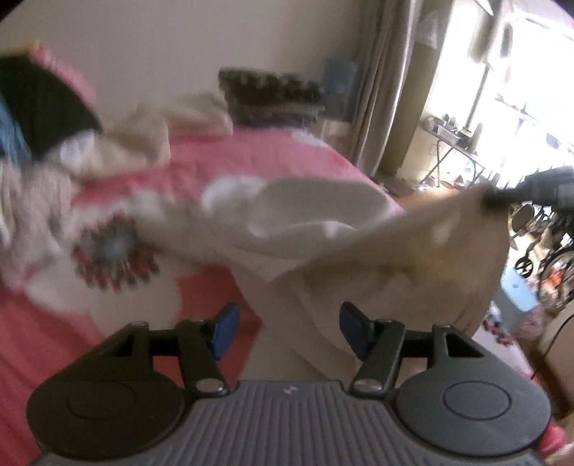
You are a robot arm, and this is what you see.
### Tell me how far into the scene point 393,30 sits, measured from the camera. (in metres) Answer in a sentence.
In this image, the depth of point 393,30 is roughly 1.157 m.

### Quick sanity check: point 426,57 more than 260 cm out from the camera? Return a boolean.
False

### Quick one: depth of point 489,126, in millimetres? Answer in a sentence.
The camera sees point 489,126 at a depth of 1885 mm.

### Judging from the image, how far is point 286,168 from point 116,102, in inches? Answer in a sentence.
Measured point to point, point 286,168 and point 116,102 are 55.2 in apart.

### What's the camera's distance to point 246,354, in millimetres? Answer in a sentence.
The distance from the camera to point 246,354 is 223 mm.

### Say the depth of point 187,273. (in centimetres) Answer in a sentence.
Point 187,273 sits 27.8 cm from the camera.

